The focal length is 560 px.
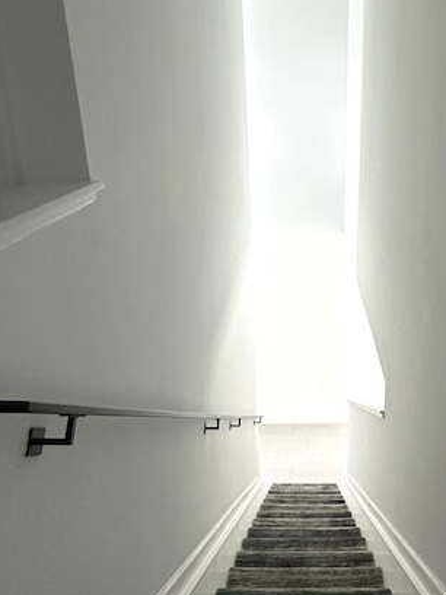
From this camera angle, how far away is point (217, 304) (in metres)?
3.53

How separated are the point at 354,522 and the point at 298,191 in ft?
12.8

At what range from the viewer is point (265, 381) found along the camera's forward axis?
792 cm

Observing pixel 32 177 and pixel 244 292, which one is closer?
pixel 32 177

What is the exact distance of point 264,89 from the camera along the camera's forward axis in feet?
20.3

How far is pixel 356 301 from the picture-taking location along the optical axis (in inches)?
226

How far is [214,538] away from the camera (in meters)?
3.15

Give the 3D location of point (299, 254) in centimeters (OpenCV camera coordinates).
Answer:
(100, -56, 697)

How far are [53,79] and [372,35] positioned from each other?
3.37m

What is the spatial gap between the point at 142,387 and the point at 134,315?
0.27 meters

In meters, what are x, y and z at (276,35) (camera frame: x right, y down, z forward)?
(0.59, -2.86, 5.83)

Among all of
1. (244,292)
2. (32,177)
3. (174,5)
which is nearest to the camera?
(32,177)

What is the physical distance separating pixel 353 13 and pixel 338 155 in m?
1.56

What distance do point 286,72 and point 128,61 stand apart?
470cm

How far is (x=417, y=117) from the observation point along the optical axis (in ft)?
8.24

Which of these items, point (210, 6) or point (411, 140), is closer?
point (411, 140)

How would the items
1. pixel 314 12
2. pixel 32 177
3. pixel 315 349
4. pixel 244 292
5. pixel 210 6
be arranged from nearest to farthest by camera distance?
pixel 32 177 → pixel 210 6 → pixel 244 292 → pixel 314 12 → pixel 315 349

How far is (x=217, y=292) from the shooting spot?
3.55 metres

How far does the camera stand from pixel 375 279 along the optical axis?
4130 mm

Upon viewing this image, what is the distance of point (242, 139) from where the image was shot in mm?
4873

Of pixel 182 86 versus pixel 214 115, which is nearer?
pixel 182 86

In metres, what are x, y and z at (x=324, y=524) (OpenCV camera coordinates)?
(0.73, 1.57, 3.97)

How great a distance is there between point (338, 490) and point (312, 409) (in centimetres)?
239
